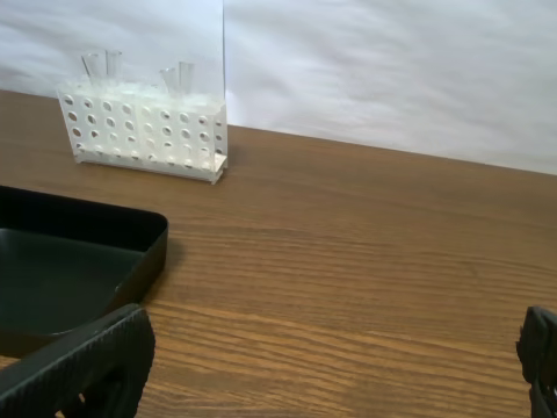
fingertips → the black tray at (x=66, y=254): 33 centimetres
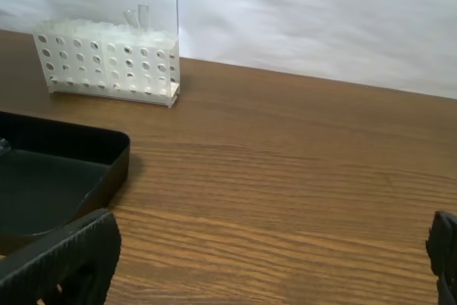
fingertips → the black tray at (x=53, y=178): 31 centimetres
